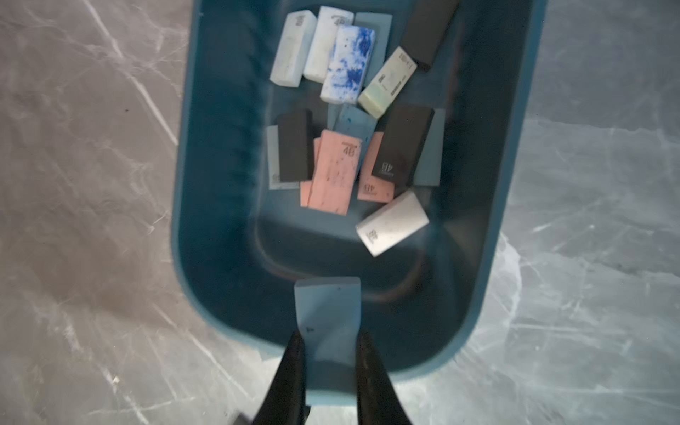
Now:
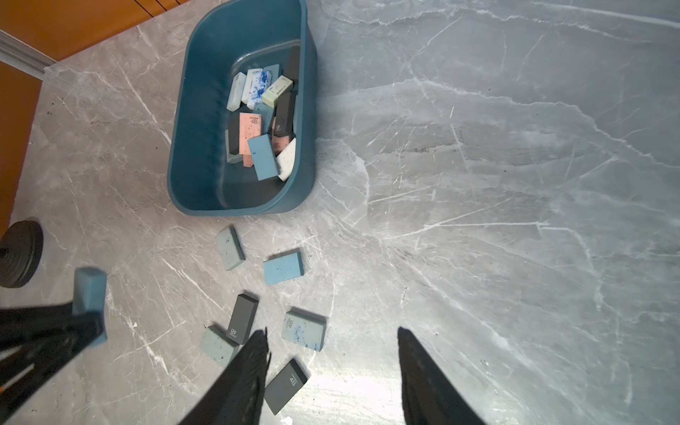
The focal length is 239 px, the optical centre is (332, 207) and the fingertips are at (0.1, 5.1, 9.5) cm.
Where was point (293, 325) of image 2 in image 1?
out of view
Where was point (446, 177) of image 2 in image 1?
[657, 327]
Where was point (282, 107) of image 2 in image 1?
[405, 135]
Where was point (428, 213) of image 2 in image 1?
[608, 370]
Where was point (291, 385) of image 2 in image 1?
out of view
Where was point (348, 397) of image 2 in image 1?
out of view
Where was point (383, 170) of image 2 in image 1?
[550, 281]
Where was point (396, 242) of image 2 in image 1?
[543, 394]
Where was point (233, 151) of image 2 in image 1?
[287, 180]
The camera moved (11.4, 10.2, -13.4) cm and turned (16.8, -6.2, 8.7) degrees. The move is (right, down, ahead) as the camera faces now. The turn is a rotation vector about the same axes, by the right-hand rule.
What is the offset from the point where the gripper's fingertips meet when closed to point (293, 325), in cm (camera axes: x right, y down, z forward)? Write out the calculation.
Same point in image 1: out of view, so can't triangulate
Estimated depth ≈ 25.0 cm
Right of the camera ≈ -4.1 cm
Down from the camera ≈ 11.5 cm
Offset = (right, down, depth) − fingertips = (-4.1, 11.5, 25.0) − (0.1, 5.1, 9.5) = (-4.2, 6.4, 15.5) cm
Is that point where the fingertips would close? no
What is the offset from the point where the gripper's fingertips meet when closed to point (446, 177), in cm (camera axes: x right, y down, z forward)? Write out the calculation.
Same point in image 1: (657, 327)
Lens distortion: small
With the camera's turn undone = (657, 327) rotated by (-16.8, 6.2, -8.7) degrees = (863, 391)
Shift in x = 863 − 446 = 417 px
Pixels from centre = 863 − 332 = 531 px
Depth = (focal length × move right − pixels from centre × move ahead) / shift = (239 × 11.4 − 531 × (-13.4)) / 417 = (2724.6 − (-7115.4)) / 417 = 9840 / 417 = 23.6 cm
Right of the camera ≈ 11.3 cm
Down from the camera ≈ -2.7 cm
Offset = (right, down, depth) − fingertips = (11.3, -2.7, 23.6) − (0.1, 5.1, 9.5) = (11.2, -7.8, 14.1) cm
Is that point where the fingertips would close? no
